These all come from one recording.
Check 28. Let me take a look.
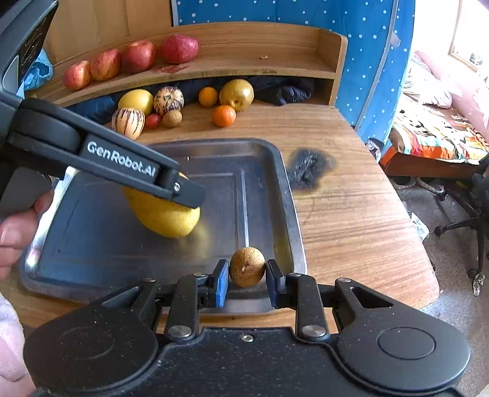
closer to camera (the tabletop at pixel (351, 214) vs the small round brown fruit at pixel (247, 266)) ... The small round brown fruit
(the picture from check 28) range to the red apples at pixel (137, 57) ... 29.2 cm
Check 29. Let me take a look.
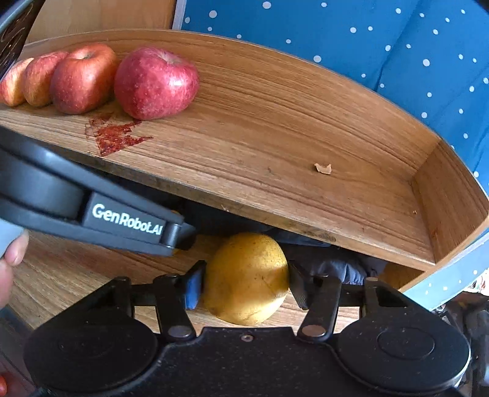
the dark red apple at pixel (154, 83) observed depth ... 13.0 cm
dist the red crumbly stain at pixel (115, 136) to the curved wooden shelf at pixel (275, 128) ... 13.6 cm
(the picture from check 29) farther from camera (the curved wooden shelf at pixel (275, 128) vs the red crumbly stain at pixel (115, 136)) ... The curved wooden shelf
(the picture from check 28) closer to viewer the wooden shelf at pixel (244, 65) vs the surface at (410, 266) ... The surface at (410, 266)
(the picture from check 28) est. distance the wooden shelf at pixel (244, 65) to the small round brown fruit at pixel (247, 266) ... 33.1 cm
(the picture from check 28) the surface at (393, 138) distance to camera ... 92.2 cm
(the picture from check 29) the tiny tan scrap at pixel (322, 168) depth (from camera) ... 17.3 cm
